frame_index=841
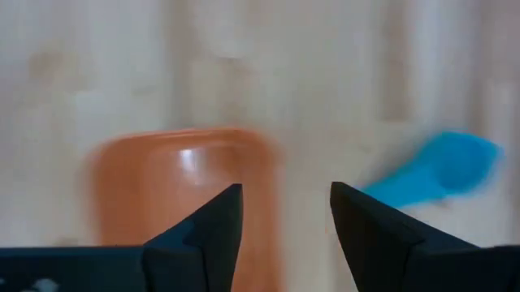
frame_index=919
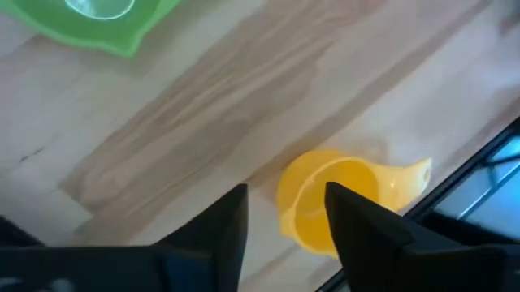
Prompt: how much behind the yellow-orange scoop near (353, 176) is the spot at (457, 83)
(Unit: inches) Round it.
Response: ~2 in

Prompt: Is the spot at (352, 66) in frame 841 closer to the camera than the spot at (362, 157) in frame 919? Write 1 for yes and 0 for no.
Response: 0

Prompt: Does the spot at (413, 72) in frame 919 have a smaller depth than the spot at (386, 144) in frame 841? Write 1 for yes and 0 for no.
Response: 1

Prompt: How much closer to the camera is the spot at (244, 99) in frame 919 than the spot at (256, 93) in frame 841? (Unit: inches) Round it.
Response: 4 in

